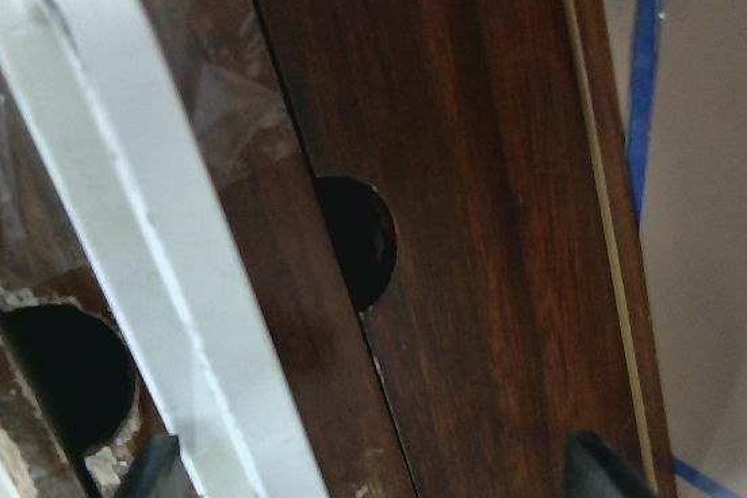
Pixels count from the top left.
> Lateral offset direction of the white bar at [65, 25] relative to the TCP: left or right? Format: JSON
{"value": "left"}
